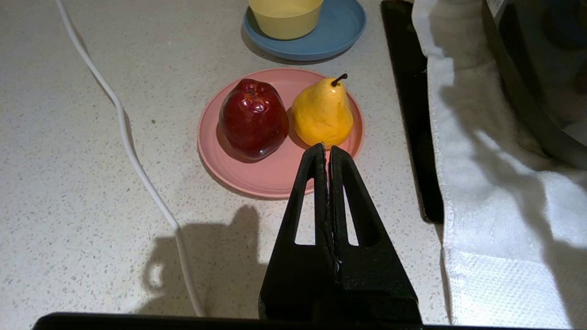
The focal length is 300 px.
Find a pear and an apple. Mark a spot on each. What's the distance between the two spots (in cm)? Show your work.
Pear: at (321, 110), depth ≈ 31.9 cm
Apple: at (253, 122), depth ≈ 30.4 cm
Difference in the image plane ≈ 7.1 cm
Depth difference = 31.9 - 30.4 = 1.5 cm
Distance = √(difference in the image plane² + depth difference²) = √(7.1² + 1.5²) = 7.3 cm
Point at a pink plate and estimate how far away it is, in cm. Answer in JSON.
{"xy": [263, 178], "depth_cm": 35.1}
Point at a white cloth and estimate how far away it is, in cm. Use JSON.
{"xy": [514, 195], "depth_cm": 33.0}
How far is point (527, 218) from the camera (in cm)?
31.7
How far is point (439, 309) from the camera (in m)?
0.282
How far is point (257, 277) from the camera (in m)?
0.297
